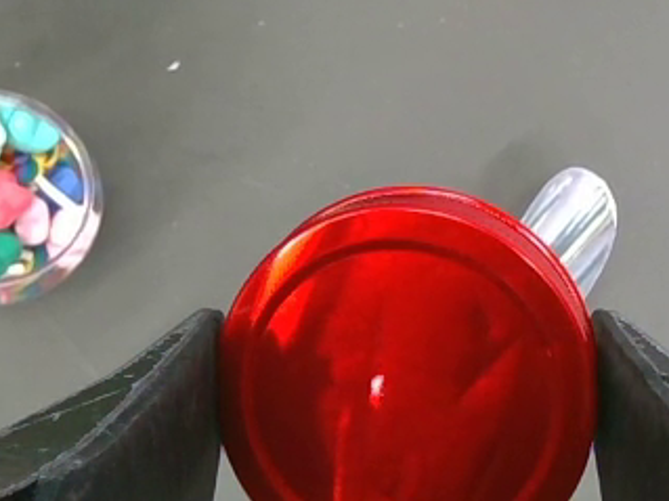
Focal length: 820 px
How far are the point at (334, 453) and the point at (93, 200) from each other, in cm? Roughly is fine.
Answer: ~23 cm
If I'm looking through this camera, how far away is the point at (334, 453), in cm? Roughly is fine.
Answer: ~13 cm
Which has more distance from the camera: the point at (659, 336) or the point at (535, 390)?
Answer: the point at (659, 336)
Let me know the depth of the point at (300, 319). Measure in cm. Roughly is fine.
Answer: ~13 cm
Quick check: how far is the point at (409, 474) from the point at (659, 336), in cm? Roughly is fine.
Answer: ~43 cm
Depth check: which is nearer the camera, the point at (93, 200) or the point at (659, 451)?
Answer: the point at (659, 451)
